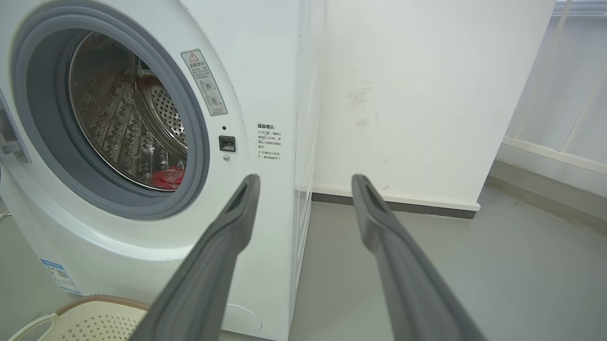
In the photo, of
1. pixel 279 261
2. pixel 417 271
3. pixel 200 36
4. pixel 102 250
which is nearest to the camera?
pixel 417 271

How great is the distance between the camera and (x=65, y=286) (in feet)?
1.82

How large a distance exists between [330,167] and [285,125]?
2.343ft

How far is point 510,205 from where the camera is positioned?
107.4 centimetres

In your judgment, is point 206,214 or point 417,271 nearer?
point 417,271

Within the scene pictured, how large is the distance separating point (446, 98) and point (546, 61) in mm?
812

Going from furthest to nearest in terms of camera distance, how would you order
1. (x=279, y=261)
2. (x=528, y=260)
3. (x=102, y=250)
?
(x=528, y=260) > (x=102, y=250) > (x=279, y=261)

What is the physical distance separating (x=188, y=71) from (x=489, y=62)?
2.991 feet

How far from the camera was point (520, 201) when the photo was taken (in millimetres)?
1113

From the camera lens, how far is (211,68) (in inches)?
11.33

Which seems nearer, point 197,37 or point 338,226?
point 197,37

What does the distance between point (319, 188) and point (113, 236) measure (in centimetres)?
73.4

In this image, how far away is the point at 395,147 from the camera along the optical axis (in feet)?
2.98

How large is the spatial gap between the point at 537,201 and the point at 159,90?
5.457ft

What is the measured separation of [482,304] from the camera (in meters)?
0.63

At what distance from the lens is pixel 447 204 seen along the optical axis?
3.129ft

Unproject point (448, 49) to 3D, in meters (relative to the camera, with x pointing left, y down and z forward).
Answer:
(-0.474, -0.387, 0.746)

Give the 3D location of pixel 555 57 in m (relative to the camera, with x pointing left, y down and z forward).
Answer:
(-1.228, -0.537, 1.063)

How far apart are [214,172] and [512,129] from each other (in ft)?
5.27

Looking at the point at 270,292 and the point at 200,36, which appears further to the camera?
the point at 270,292

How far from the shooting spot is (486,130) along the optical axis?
837 millimetres

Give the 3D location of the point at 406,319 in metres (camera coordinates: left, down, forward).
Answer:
(-0.027, 0.040, 0.060)

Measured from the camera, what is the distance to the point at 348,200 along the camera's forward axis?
40.58 inches
